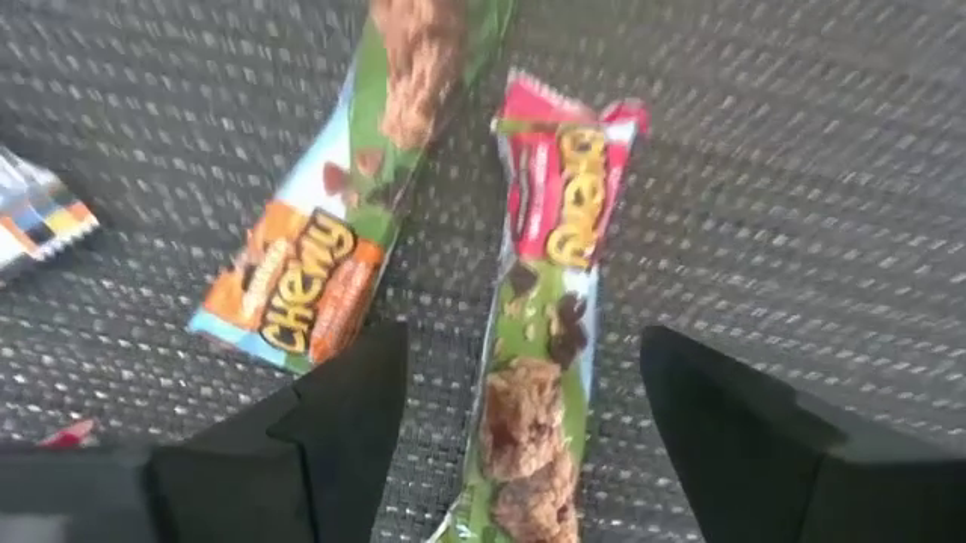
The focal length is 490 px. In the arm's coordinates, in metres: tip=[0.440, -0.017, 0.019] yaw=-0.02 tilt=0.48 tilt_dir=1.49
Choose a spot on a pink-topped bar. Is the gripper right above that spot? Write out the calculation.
Pink-topped bar: at (544, 362)
Where the gripper would land: (529, 353)
Gap right in the image ≈ 0.002 m
Gap up in the image ≈ -0.001 m
Image right, in the arm's axes = (cos(yaw), sin(yaw)) = (cos(-0.02), sin(-0.02)) = (1.000, -0.020)
Image up, in the arm's axes = (-sin(yaw), cos(yaw)) = (0.020, 1.000)
Move = gap right · image right + gap up · image up = 0.002 · (1.000, -0.020) + (-0.001) · (0.020, 1.000) = (0.002, -0.001) m
Target = tip + move = (0.440, -0.017) + (0.002, -0.001) = (0.442, -0.018) m
Length of the move = √(0.002² + (-0.001)²) = 0.002 m
Lined up (within 0.02 m)? 0.002 < 0.02, so yes
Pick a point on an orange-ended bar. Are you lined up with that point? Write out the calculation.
Orange-ended bar: at (325, 257)
Where the gripper would land: (529, 353)
Gap right in the image ≈ -0.047 m
Gap up in the image ≈ 0.022 m
Image right, in the arm's axes = (cos(yaw), sin(yaw)) = (cos(-0.02), sin(-0.02)) = (1.000, -0.020)
Image up, in the arm's axes = (-sin(yaw), cos(yaw)) = (0.020, 1.000)
Move = gap right · image right + gap up · image up = -0.047 · (1.000, -0.020) + 0.022 · (0.020, 1.000) = (-0.047, 0.023) m
Target = tip + move = (0.440, -0.017) + (-0.047, 0.023) = (0.393, 0.006) m
Length of the move = √((-0.047)² + 0.023²) = 0.052 m
Lined up (within 0.02 m)? 0.052 ≥ 0.02, so no
